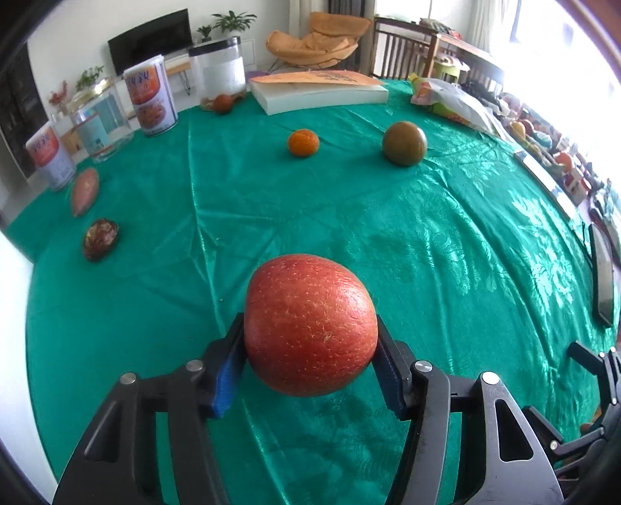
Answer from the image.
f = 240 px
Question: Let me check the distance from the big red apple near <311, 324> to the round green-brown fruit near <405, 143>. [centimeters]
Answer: 20.9 cm

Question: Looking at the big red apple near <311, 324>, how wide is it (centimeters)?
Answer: 5.3 cm

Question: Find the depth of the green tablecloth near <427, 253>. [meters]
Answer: 0.173 m

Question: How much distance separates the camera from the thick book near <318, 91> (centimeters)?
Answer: 28.7 cm

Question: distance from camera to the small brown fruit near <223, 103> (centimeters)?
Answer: 28.5 cm

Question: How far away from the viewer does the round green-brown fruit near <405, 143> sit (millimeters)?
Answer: 206 mm

